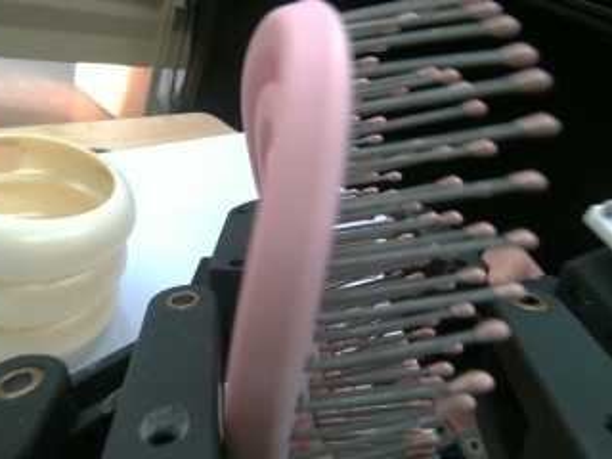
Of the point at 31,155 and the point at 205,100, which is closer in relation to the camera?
the point at 31,155

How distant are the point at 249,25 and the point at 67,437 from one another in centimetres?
141.6

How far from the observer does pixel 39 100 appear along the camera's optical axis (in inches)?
68.02

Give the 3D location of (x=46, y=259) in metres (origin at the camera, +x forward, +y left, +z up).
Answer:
(0.185, 0.120, -0.014)

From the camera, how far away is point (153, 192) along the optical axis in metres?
0.41

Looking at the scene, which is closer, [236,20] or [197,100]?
[236,20]

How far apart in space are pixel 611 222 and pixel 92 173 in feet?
0.83

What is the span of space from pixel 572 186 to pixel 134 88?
1.64 m

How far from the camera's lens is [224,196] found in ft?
1.48

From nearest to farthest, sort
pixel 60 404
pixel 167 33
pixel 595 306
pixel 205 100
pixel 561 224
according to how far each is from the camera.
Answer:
pixel 60 404, pixel 595 306, pixel 561 224, pixel 205 100, pixel 167 33

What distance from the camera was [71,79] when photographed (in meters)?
1.97

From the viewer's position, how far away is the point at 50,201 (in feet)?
0.81

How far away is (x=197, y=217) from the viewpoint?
1.313 ft

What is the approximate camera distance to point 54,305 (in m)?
0.21

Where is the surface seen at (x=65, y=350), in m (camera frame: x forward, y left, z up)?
(0.231, 0.138, -0.070)

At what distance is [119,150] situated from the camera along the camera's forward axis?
1.453ft

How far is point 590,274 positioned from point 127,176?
38.8 centimetres

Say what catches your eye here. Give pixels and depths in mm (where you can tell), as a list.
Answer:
- brush (293,238)
- cup (16,238): 176 mm
